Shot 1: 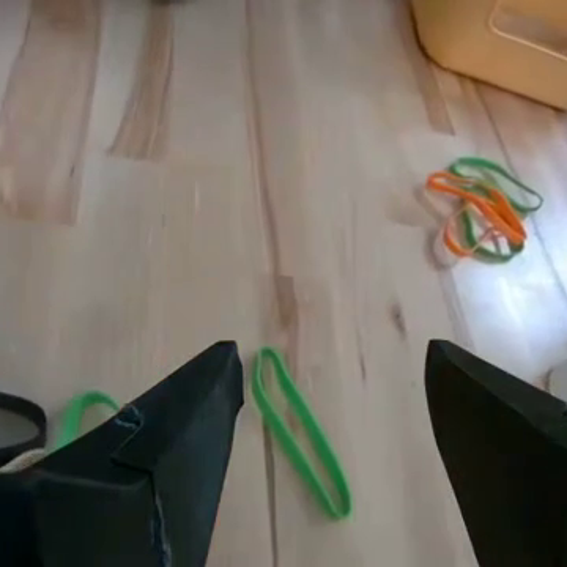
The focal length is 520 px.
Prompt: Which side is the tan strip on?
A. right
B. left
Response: B

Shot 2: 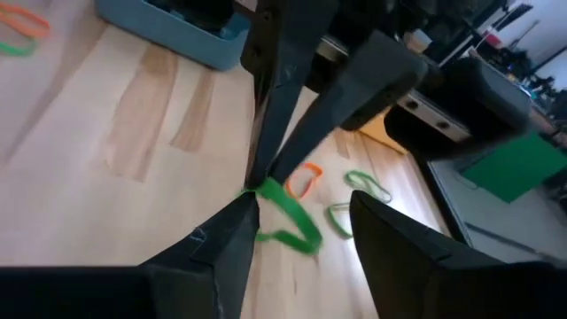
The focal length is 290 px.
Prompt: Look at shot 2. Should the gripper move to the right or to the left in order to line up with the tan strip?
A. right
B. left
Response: B

